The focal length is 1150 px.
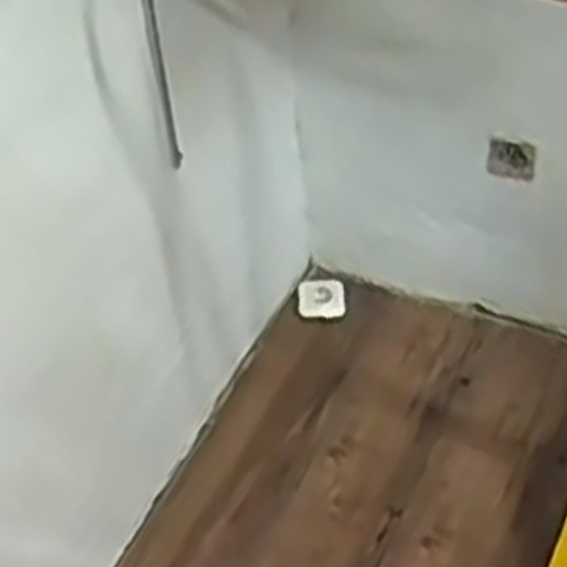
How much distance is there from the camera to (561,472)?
71.83 inches

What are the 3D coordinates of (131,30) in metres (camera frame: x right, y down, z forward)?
(-0.191, -0.318, 1.431)

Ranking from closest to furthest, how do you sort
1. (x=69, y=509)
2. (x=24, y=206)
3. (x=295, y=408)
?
(x=24, y=206), (x=69, y=509), (x=295, y=408)

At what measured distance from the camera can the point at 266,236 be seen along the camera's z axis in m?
1.990

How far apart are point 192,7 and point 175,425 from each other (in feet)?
2.211

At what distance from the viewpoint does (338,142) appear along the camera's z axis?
6.544ft

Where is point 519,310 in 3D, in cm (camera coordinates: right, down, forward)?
(42.2, 4.7, 207.7)

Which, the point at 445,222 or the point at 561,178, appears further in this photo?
the point at 445,222

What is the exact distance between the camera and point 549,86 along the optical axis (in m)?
1.602

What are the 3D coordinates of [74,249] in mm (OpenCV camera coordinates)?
(-264, -44, 1455)

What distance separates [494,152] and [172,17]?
0.607 metres

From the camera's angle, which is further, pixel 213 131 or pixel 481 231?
pixel 481 231

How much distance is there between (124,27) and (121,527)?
2.360ft

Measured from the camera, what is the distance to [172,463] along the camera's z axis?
184.7cm

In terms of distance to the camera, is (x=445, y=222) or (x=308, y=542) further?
(x=445, y=222)

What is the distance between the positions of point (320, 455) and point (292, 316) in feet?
1.034

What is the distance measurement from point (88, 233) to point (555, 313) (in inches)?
36.82

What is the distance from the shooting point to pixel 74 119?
1.401 meters

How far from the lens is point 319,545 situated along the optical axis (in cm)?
178.4

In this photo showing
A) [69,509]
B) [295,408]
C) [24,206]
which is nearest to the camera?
[24,206]

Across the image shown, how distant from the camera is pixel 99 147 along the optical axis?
1.453 m

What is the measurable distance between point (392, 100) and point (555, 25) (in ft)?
1.428

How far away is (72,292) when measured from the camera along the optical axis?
146.8 cm
